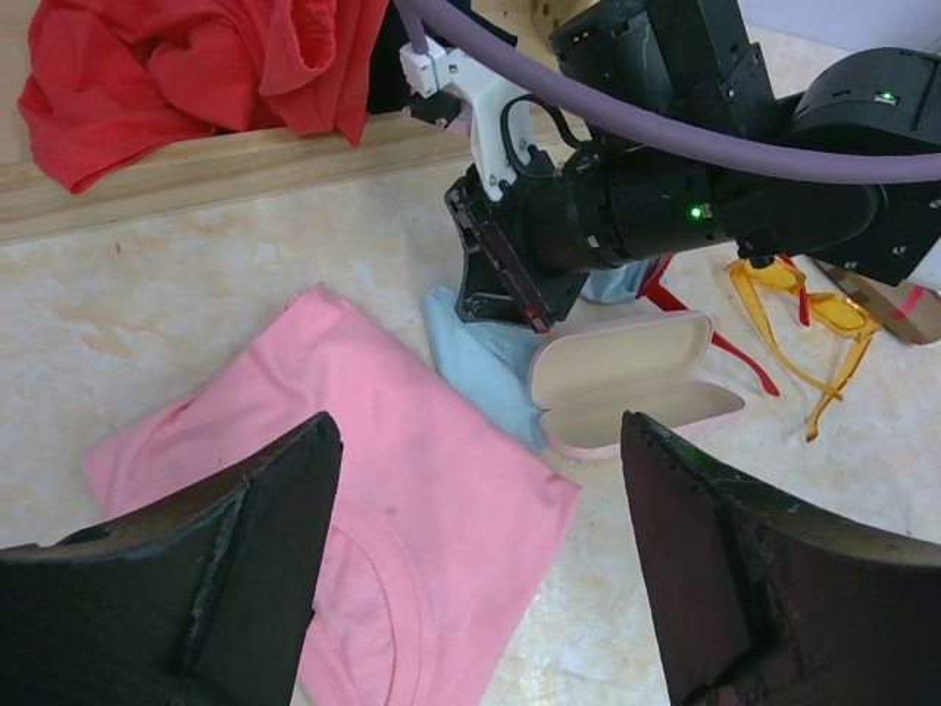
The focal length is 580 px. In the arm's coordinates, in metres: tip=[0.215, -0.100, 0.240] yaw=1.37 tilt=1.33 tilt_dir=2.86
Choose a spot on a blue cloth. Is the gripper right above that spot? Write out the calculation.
Blue cloth: at (485, 359)
Where the gripper would land: (374, 537)
Gap right in the picture: about 0.072 m
Gap up in the picture: about 0.128 m
Picture right, in the arm's axes = (cos(yaw), sin(yaw)) = (cos(1.37), sin(1.37)) = (0.199, 0.980)
Picture up, in the arm's axes = (-sin(yaw), cos(yaw)) = (-0.980, 0.199)
Move = gap right * picture right + gap up * picture up = 0.072 * (0.199, 0.980) + 0.128 * (-0.980, 0.199) = (-0.111, 0.096) m
Target = tip + move = (0.215, -0.100) + (-0.111, 0.096) = (0.104, -0.004) m
Length of the move = sqrt((-0.111)^2 + 0.096^2) = 0.147 m
Lined up (within 0.02 m)? 0.147 >= 0.02, so no
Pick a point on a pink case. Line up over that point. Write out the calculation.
Pink case: at (603, 371)
Where the gripper would land: (374, 537)
Gap right in the picture: about 0.164 m
Gap up in the picture: about 0.129 m
Picture right, in the arm's axes = (cos(yaw), sin(yaw)) = (cos(1.37), sin(1.37)) = (0.199, 0.980)
Picture up, in the arm's axes = (-sin(yaw), cos(yaw)) = (-0.980, 0.199)
Move = gap right * picture right + gap up * picture up = 0.164 * (0.199, 0.980) + 0.129 * (-0.980, 0.199) = (-0.094, 0.186) m
Target = tip + move = (0.215, -0.100) + (-0.094, 0.186) = (0.121, 0.086) m
Length of the move = sqrt((-0.094)^2 + 0.186^2) = 0.208 m
Lined up before the move (within 0.02 m)? 0.208 >= 0.02, so no
